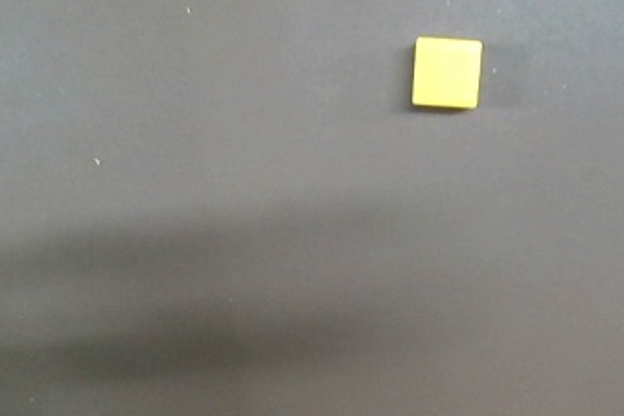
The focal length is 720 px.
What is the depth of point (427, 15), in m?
0.58
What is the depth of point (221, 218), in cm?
62.2
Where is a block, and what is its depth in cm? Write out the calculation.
Position in the image: (446, 72)
Edges: (443, 112), (449, 37)
Size in the image = sqrt((449 - 443)**2 + (112 - 37)**2) = 75 px
Real size ~ 5.8 cm
Distance from the camera = focal length * real size / size in the image = 720 * 5.8 / 75 = 55.7 cm
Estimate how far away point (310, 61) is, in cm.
58.8
